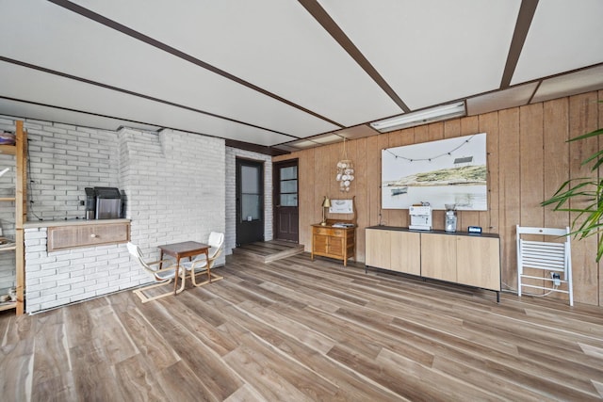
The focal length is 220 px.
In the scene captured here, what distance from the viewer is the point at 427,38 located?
178 centimetres

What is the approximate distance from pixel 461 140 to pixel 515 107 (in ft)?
2.40

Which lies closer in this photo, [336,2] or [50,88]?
[336,2]

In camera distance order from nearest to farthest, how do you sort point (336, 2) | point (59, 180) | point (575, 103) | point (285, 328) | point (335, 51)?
1. point (336, 2)
2. point (335, 51)
3. point (285, 328)
4. point (575, 103)
5. point (59, 180)

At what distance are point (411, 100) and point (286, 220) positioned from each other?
4216 millimetres

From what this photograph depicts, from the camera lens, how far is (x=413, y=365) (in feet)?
6.04

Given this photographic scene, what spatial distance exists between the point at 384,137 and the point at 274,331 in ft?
12.6

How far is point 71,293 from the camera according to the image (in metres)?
3.05

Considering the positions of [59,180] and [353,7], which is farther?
[59,180]

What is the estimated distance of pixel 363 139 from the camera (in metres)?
4.69

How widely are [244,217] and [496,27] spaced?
5.35m

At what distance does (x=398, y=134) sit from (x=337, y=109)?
65.8 inches

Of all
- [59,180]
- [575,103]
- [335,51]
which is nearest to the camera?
[335,51]

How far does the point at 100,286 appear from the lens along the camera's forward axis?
3.28 metres

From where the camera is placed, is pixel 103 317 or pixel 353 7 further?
pixel 103 317

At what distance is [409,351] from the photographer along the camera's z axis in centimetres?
201

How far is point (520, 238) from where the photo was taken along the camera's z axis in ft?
10.4

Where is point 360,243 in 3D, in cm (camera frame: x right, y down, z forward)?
(124, 90, 475)

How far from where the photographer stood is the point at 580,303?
9.30 ft

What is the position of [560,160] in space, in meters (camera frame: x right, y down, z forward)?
(3.36, -0.53, 2.92)

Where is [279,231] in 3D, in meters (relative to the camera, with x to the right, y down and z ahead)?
(-0.63, 0.86, 6.39)

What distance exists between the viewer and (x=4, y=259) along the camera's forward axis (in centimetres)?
305

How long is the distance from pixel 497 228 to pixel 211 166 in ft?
16.4
